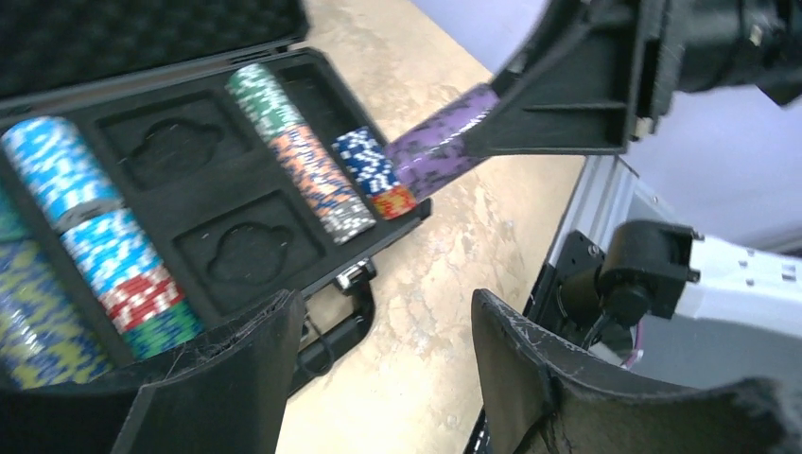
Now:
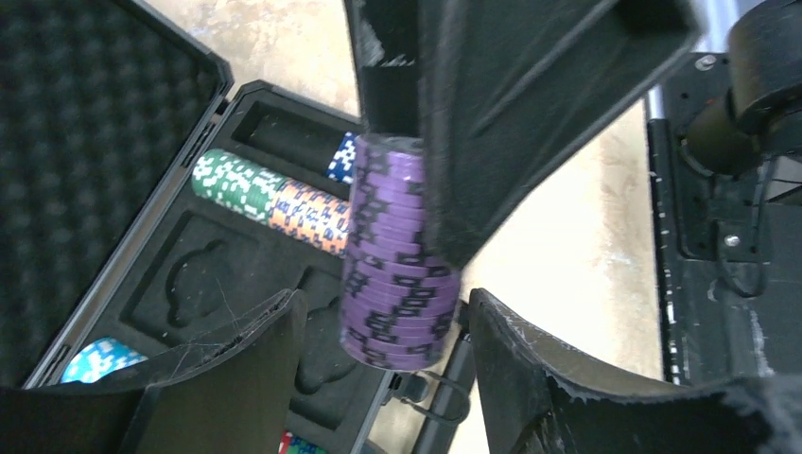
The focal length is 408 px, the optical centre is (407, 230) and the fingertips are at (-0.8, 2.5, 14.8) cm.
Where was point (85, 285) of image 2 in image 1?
[82, 78]
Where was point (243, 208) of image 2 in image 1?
[259, 118]
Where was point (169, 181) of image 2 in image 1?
[211, 63]
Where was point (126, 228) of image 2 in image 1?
[151, 66]
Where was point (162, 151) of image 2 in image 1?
[221, 40]
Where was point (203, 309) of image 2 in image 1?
[166, 166]
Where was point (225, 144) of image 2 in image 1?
[274, 70]
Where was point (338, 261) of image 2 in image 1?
[302, 200]
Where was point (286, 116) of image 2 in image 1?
[323, 88]
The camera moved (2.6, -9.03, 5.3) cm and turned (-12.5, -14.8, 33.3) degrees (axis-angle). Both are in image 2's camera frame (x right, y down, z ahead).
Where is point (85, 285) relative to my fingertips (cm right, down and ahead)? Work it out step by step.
In image 1: (82, 78)
Lens distortion: small
With the camera's turn undone = (82, 78) rotated by (12.5, 14.8, -33.3) degrees = (165, 169)
Parallax in y = 169 - 285 = -116 px
Pixels from centre = 169 - 230 = -61 px
Depth = (focal length * move down - pixels from centre * move ahead) / parallax = (408 * (-9.03) - (-61) * 5.3) / (-116) = (-3684.24 - (-323.3)) / (-116) = -3360.94 / (-116) = 29.0 cm
Right of the camera ~ -23.2 cm
Down from the camera ~ 3.9 cm
From the fingertips = (right, down, depth) - fingertips = (-23.2, 3.9, 29.0) - (-0.8, 2.5, 14.8) = (-22.4, 1.4, 14.2) cm
Would closing now pinch that exact spot? no
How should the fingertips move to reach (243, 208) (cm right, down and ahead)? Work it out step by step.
In image 1: (259, 118)
Lens distortion: small
With the camera's turn undone = (259, 118) rotated by (12.5, 14.8, -33.3) degrees = (299, 105)
Parallax in y = 105 - 208 = -103 px
Pixels from centre = 105 - 230 = -125 px
Depth = (focal length * move down - pixels from centre * move ahead) / parallax = (408 * (-9.03) - (-125) * 5.3) / (-103) = (-3684.24 - (-662.5)) / (-103) = -3021.74 / (-103) = 29.3 cm
Right of the camera = (x - centre x) * depth / focal length = (243 - 407) * 29.3 / 408 = -11.8 cm
Down from the camera = (y - centre y) * depth / focal length = (208 - 230) * 29.3 / 408 = -1.6 cm
From the fingertips = (right, down, depth) - fingertips = (-11.8, -1.6, 29.3) - (-0.8, 2.5, 14.8) = (-11.0, -4.1, 14.5) cm
Would closing now pinch that exact spot? no
